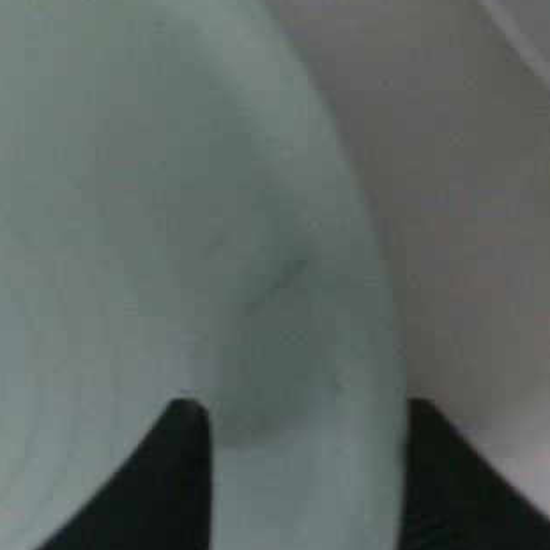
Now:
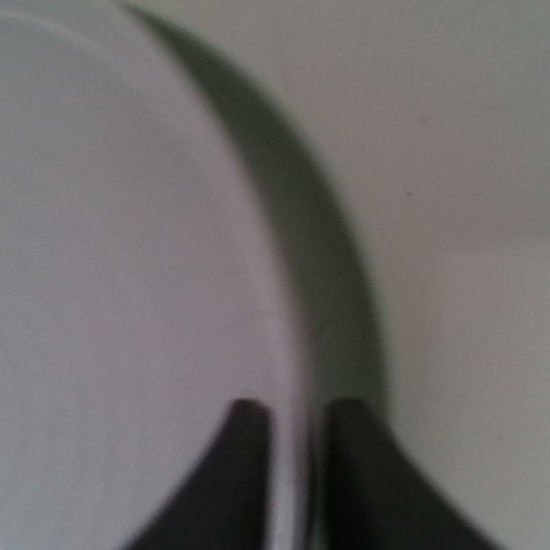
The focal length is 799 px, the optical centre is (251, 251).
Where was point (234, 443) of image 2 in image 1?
on the gripper
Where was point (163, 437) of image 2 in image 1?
out of view
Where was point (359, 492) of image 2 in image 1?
on the gripper
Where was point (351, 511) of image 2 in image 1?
on the gripper
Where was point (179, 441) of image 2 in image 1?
out of view
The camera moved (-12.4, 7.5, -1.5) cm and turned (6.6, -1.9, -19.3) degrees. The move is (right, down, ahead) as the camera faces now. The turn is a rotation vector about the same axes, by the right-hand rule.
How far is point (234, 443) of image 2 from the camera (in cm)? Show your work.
In image 1: it moves with the camera, so can't triangulate
Depth by eye ≈ 10.0 cm
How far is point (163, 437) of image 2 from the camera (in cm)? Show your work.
In image 1: out of view, so can't triangulate
Depth by eye ≈ 18.7 cm
